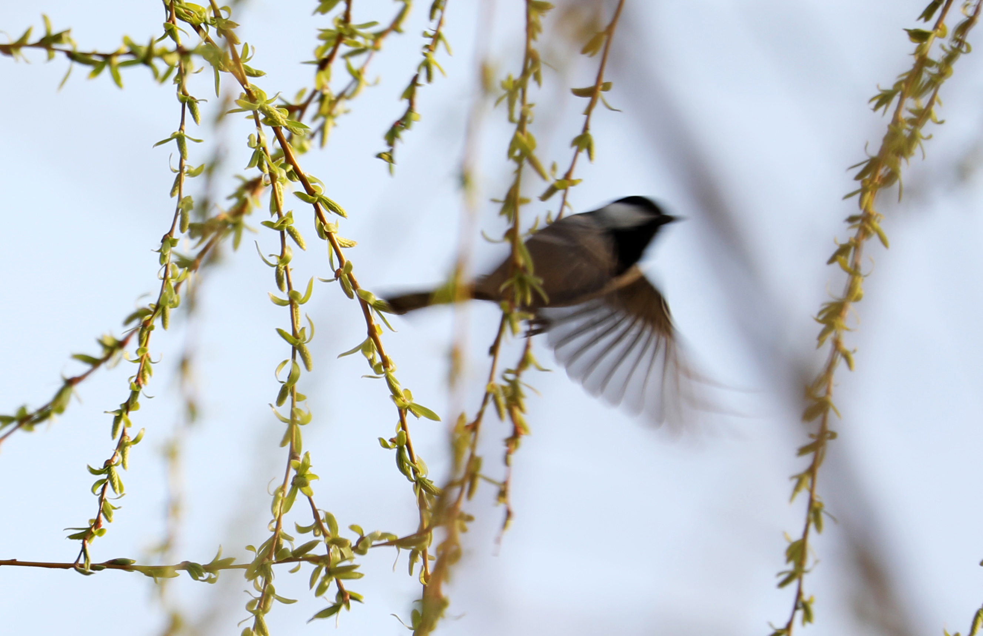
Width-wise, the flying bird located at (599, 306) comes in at 3.5 inches.
